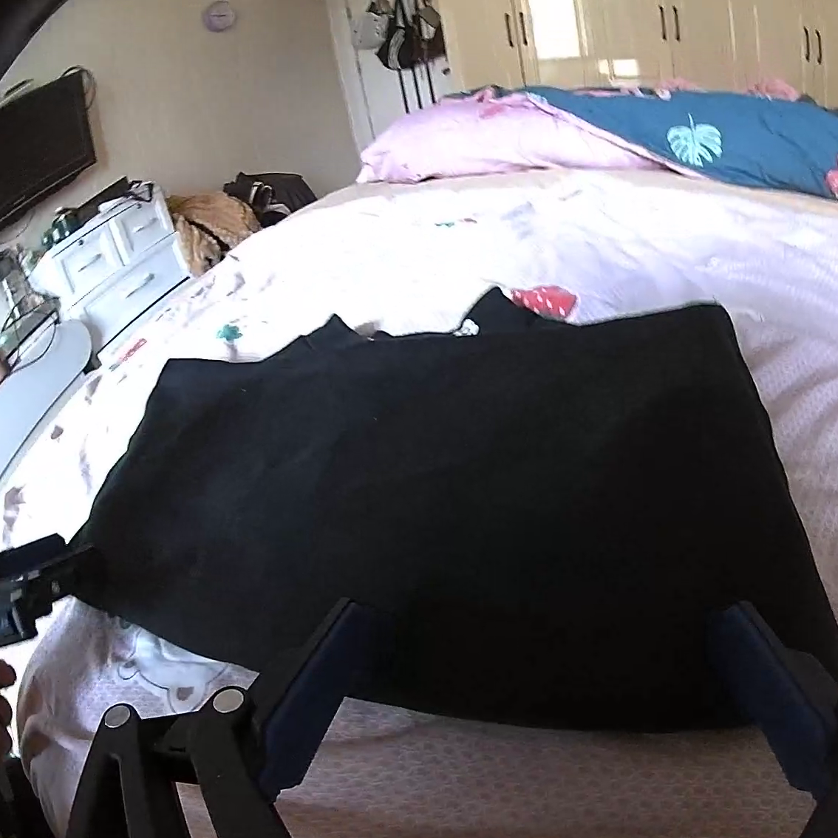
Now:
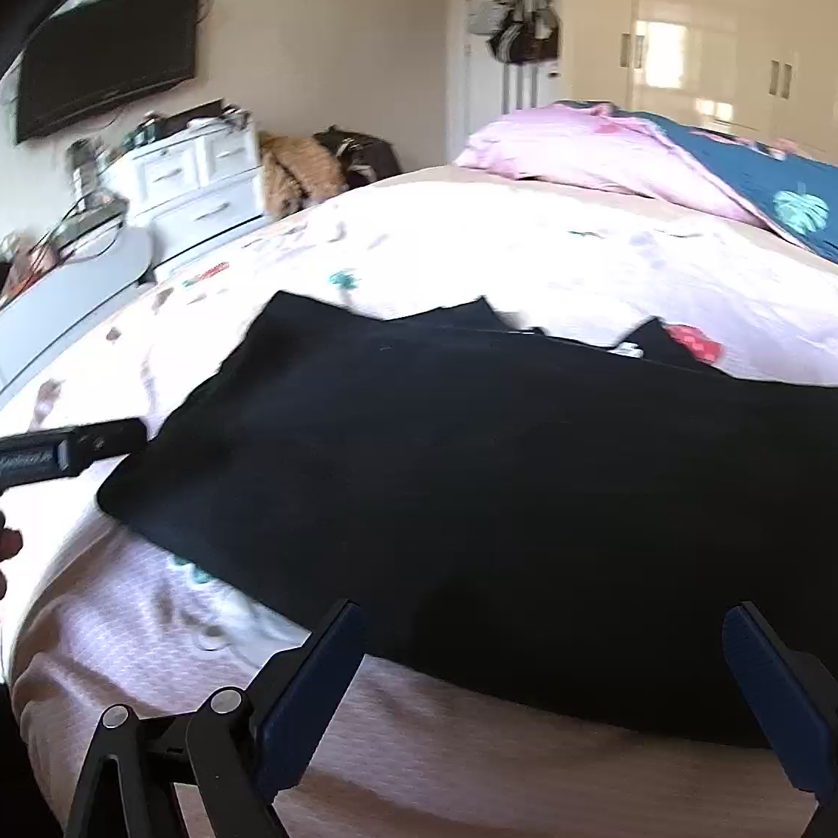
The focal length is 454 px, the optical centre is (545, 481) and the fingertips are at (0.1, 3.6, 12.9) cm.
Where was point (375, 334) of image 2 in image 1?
[242, 379]
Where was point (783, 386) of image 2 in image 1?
[629, 321]
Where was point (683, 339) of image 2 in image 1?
[532, 301]
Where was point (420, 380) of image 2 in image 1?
[275, 411]
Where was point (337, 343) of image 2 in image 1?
[215, 395]
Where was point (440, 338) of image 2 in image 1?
[291, 366]
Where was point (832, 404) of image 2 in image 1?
[686, 325]
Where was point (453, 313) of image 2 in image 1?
[312, 339]
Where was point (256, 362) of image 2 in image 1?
[156, 432]
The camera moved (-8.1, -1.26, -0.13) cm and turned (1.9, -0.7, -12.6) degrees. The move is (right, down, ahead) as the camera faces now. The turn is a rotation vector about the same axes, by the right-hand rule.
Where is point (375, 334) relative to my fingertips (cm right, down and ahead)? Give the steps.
Match in image 1: (242, 379)
Lens distortion: too large to triangulate
Depth by eye ≈ 27.5 cm
Right of the camera ≈ -11.2 cm
Down from the camera ≈ -9.8 cm
Offset = (right, down, depth) - fingertips = (-11.2, -9.8, 27.5) - (0.1, 3.6, 12.9) = (-11.3, -13.4, 14.6) cm
Would the fingertips close on that exact spot? no
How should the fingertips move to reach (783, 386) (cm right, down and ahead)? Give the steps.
Match in image 1: (629, 321)
Lens distortion: too large to triangulate
Depth by eye ≈ 25.2 cm
Right of the camera ≈ 14.9 cm
Down from the camera ≈ -5.9 cm
Offset = (right, down, depth) - fingertips = (14.9, -5.9, 25.2) - (0.1, 3.6, 12.9) = (14.8, -9.5, 12.3) cm
Would the fingertips close on that exact spot? no
